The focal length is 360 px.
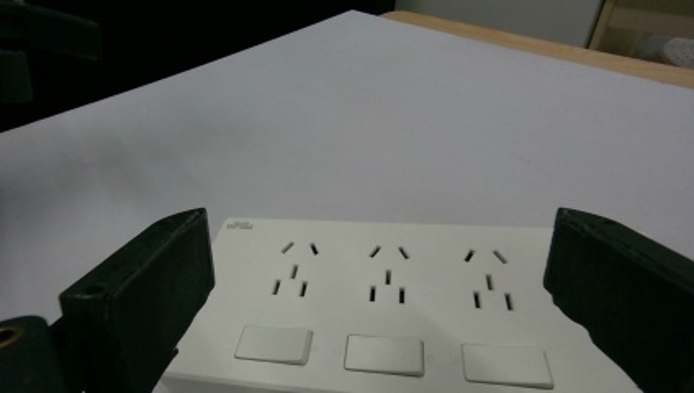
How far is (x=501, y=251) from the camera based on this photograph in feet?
0.540

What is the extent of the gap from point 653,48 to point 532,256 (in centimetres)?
188.1

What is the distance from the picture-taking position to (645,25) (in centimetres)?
107.1

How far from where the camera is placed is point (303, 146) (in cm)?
28.7

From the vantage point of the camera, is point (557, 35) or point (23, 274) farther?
point (557, 35)

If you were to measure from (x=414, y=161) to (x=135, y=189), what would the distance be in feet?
0.687

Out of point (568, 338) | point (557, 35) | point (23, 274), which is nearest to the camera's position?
point (568, 338)

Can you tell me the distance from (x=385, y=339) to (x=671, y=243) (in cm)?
16.7

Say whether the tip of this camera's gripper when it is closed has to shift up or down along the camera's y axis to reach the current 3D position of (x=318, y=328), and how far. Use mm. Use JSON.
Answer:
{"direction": "down", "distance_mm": 47}

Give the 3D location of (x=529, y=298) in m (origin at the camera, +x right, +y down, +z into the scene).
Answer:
(0.075, 0.042, 0.146)

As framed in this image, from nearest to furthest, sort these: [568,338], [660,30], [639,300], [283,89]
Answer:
1. [639,300]
2. [568,338]
3. [283,89]
4. [660,30]

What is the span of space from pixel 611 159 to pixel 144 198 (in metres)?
0.328

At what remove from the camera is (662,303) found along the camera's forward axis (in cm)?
6.3

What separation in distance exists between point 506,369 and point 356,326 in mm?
57

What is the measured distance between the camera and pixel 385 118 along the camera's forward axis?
12.09 inches

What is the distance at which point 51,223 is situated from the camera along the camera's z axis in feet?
0.804

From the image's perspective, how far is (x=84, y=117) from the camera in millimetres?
365

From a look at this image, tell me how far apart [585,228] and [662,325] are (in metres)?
0.022

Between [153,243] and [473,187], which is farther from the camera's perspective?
[473,187]

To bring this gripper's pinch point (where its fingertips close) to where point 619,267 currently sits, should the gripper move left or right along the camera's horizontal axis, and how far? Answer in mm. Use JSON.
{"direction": "right", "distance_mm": 46}

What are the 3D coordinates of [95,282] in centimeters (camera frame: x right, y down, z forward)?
(-4.3, 1.5, 6.1)

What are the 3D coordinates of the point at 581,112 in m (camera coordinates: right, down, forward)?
(0.190, -0.068, 0.286)

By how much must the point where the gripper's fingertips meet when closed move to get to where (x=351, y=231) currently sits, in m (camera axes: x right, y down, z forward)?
(-0.006, 0.012, 0.070)

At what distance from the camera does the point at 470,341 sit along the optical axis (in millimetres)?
135

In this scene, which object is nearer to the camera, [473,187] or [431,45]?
[473,187]

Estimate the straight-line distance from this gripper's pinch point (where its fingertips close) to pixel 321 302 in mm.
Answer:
60

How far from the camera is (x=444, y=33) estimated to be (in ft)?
1.454
